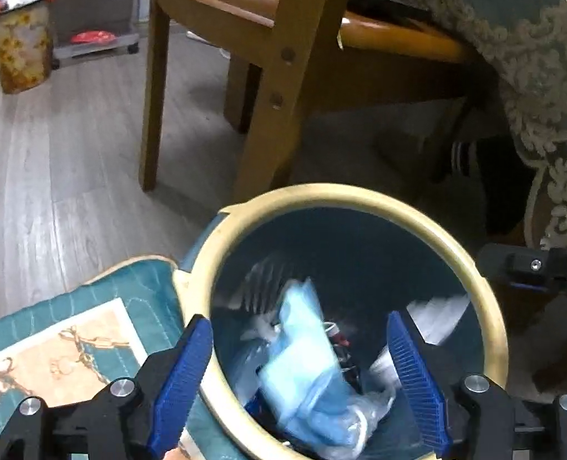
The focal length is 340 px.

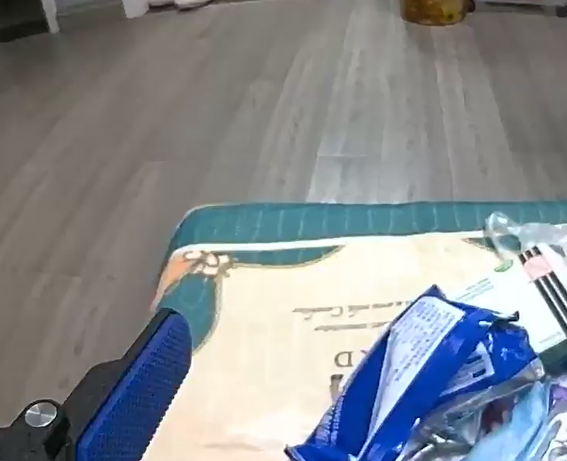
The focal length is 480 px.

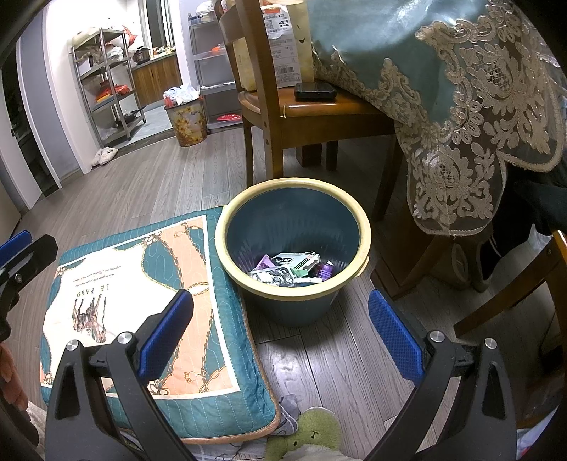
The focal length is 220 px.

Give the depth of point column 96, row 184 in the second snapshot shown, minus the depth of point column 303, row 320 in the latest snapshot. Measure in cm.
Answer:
47.9cm
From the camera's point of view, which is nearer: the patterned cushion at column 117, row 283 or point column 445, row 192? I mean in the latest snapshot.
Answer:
point column 445, row 192
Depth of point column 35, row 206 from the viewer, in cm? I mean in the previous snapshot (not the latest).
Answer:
90.0cm
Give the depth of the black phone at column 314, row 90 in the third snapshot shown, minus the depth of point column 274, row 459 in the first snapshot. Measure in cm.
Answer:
19.5cm
